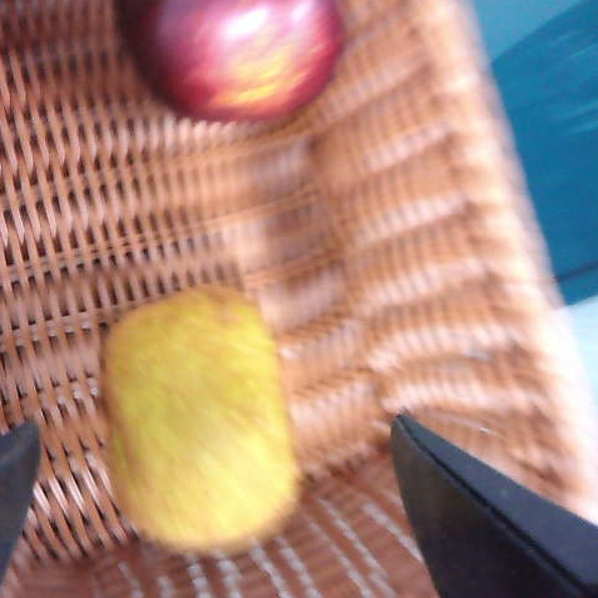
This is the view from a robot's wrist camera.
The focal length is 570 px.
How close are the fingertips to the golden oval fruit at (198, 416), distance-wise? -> That's about 0.019m.
